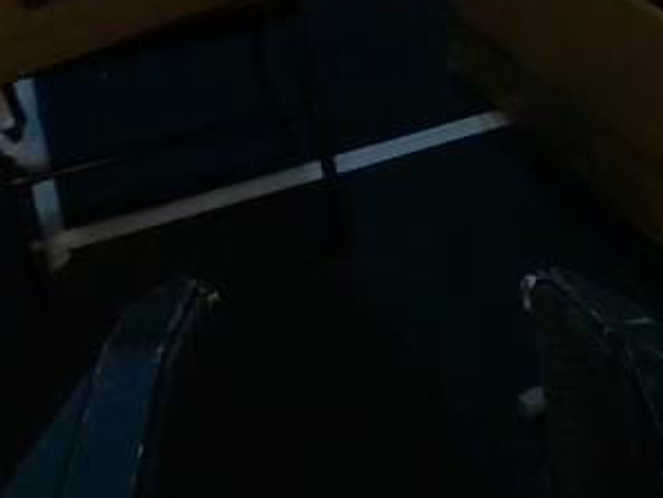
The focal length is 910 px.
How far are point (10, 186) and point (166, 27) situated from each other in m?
0.462

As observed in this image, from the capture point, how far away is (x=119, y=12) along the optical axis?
0.859 m

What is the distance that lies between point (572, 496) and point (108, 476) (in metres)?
0.051

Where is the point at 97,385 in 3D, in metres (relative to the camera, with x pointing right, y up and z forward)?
(-0.021, -0.012, 0.082)

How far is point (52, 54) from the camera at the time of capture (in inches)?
33.57

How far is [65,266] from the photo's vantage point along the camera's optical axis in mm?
1217

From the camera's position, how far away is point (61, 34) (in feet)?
2.761

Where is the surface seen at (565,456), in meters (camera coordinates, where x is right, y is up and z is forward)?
(0.026, -0.023, 0.101)

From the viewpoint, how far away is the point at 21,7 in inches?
31.60

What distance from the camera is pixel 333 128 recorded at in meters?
1.360

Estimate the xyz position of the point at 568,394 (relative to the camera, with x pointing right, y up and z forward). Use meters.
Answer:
(0.026, -0.016, 0.100)

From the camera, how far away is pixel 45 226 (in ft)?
4.161

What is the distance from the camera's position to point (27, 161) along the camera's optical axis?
1.346 meters

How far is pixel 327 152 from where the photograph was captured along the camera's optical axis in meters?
1.172
